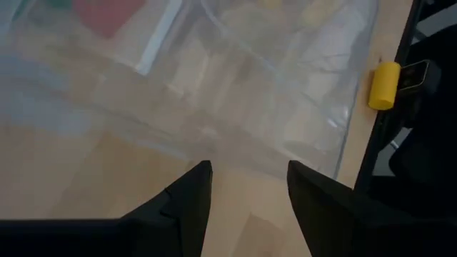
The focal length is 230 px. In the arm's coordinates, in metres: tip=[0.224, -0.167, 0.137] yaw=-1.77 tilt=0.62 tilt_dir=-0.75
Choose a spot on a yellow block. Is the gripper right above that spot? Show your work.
Yellow block: pixel (383, 92)
Spot straight below the gripper: (191, 170)
Error right in the picture: about 0.253 m
Error up in the picture: about 0.105 m
Picture right, in the arm's axes = (cos(yaw), sin(yaw)) = (cos(-1.77), sin(-1.77)) = (-0.198, -0.980)
Picture up, in the arm's axes = (-sin(yaw), cos(yaw)) = (0.980, -0.198)
Move = error right * picture right + error up * picture up = 0.253 * (-0.198, -0.980) + 0.105 * (0.980, -0.198) = (0.053, -0.269) m
New position = tip + move = (0.224, -0.167) + (0.053, -0.269) = (0.277, -0.436) m
Distance to move = sqrt(0.053^2 + (-0.269)^2) = 0.274 m
Lined up (within 0.02 m)? 0.274 >= 0.02, so no
